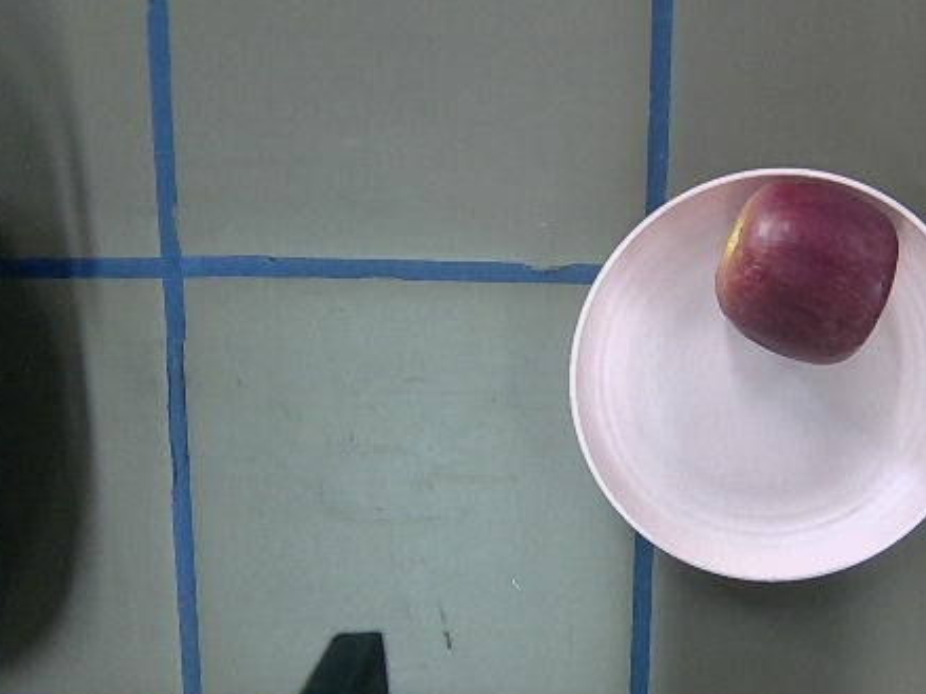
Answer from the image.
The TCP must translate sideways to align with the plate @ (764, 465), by 59 mm right.
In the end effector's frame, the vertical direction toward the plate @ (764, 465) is down.
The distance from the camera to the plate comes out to 496 mm.
